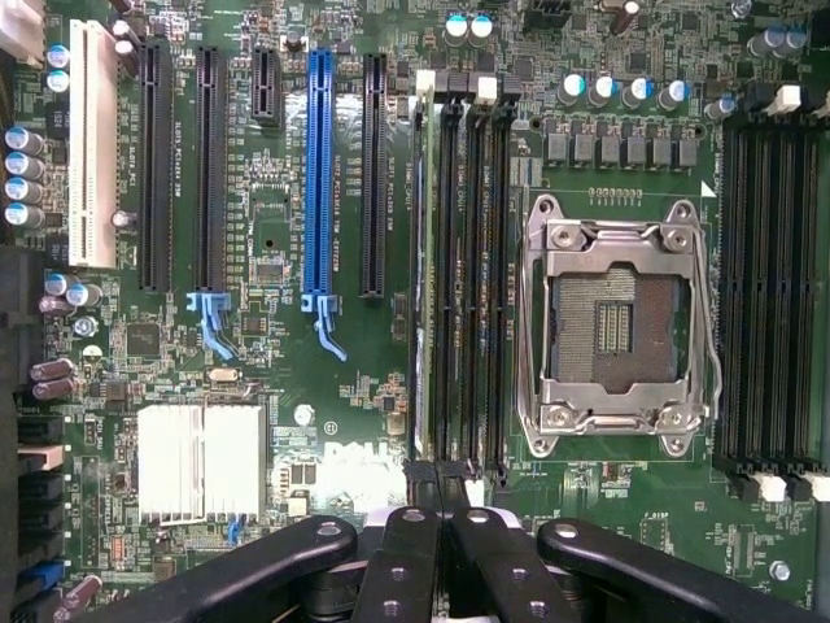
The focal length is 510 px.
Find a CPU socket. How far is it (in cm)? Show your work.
Pixel: (617, 360)
Opposite edges: (618, 222), (618, 434)
Size in pixels = 434 - 222 = 212 px
True size ≈ 8.3 cm
Depth = focal length × true size / size in pixels = 510 × 8.3 / 212 = 20.0 cm
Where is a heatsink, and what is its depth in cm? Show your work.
Pixel: (200, 453)
Opposite edges: (139, 465), (265, 465)
Size in pixels = 265 - 139 = 126 px
True size ≈ 4.5 cm
Depth = focal length × true size / size in pixels = 510 × 4.5 / 126 = 18.2 cm
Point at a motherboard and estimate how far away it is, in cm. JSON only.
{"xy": [350, 240], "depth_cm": 19.8}
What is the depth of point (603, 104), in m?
0.200
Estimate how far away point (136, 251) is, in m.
0.188
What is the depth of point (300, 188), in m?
0.196
